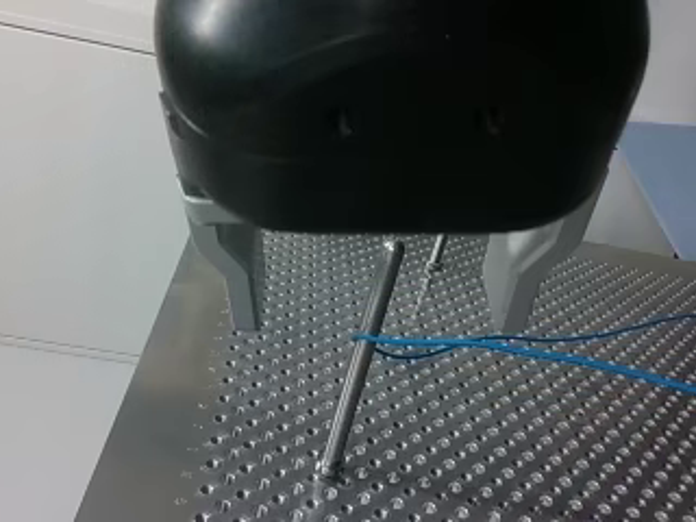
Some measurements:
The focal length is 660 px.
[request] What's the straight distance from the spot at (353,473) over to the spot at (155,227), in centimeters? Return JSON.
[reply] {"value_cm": 104}
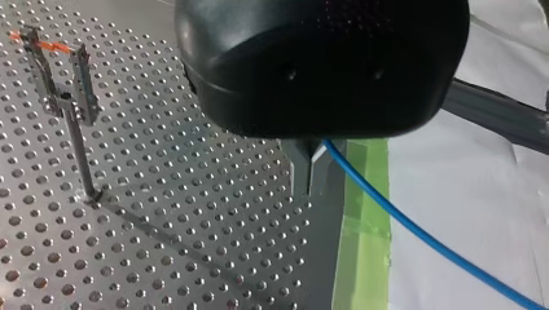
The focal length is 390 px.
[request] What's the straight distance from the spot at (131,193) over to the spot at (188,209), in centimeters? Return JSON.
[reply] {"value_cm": 5}
